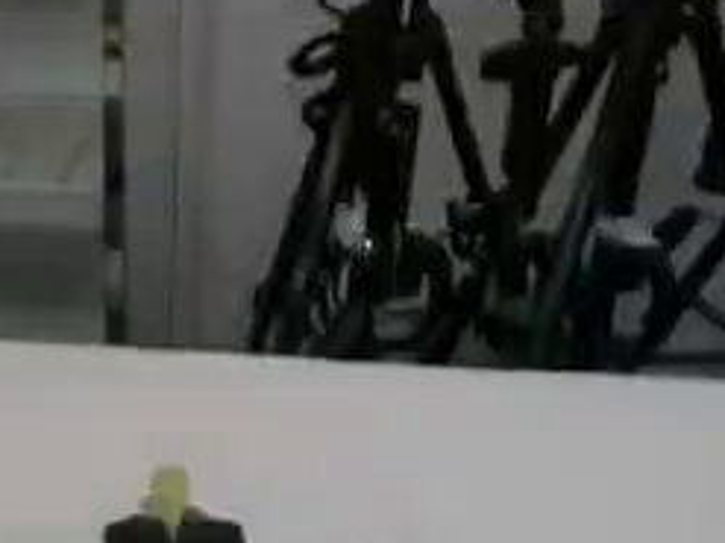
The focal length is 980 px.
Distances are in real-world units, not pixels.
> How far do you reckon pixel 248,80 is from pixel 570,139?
48.1 centimetres
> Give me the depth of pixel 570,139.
110.4 centimetres
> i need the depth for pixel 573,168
110.2 centimetres
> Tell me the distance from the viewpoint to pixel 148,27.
118.2 centimetres
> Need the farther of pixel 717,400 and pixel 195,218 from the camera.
pixel 195,218
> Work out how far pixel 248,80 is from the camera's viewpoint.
137.8 centimetres
